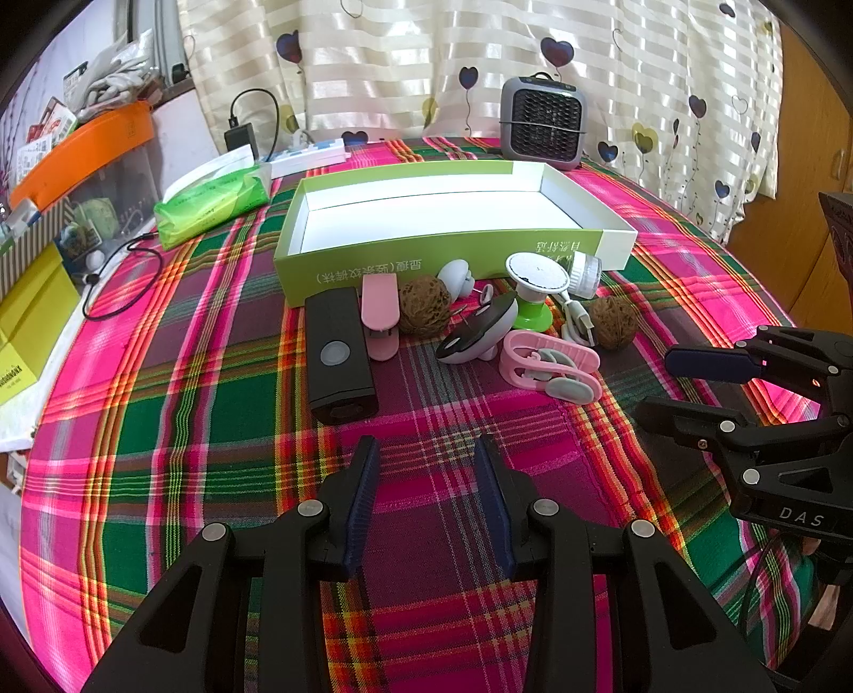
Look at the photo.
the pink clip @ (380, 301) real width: 1.7cm.
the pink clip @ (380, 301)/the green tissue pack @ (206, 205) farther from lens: The green tissue pack.
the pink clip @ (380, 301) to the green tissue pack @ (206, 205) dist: 27.5cm.
